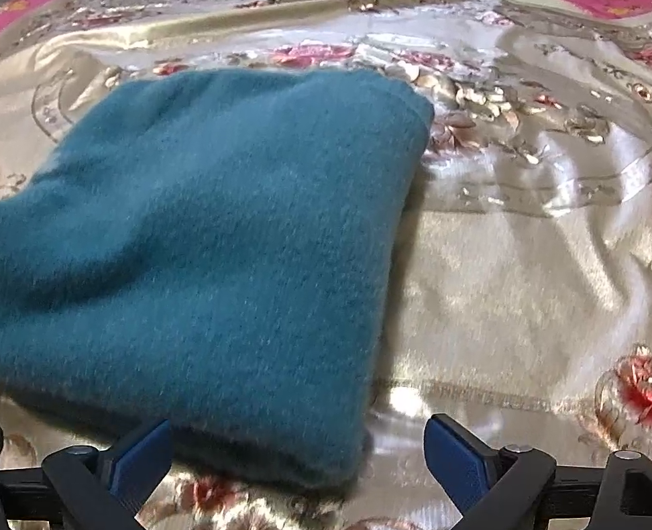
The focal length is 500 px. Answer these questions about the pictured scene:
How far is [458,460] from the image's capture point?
0.341ft

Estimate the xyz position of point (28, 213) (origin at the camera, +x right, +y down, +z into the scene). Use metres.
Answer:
(-0.140, -0.027, 0.206)

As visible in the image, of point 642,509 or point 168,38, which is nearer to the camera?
point 642,509

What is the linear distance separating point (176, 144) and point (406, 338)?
164 millimetres

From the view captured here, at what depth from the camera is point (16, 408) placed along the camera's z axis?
0.673ft

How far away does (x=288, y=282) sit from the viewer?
196mm

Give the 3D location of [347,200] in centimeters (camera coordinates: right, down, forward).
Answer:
(0.9, -2.9, 22.3)

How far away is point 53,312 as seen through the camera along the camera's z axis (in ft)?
0.64

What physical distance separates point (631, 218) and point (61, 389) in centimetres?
36.8

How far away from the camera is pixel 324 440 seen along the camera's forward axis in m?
0.17

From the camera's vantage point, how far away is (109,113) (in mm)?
288

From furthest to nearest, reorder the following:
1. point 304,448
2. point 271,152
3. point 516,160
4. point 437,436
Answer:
point 516,160, point 271,152, point 304,448, point 437,436

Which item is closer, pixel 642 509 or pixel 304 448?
pixel 642 509

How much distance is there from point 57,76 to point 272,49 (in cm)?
25.3

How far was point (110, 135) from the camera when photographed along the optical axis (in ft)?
0.91

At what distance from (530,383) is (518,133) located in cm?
25.5

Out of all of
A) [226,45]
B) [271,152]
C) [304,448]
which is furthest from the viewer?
[226,45]

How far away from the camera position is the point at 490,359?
24.4cm

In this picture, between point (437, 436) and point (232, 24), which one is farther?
point (232, 24)

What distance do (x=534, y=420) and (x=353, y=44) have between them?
1.588ft

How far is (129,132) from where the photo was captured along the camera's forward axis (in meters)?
0.28

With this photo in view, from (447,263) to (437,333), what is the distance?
54mm

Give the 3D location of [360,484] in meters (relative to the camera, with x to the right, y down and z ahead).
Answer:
(0.014, 0.085, 0.183)
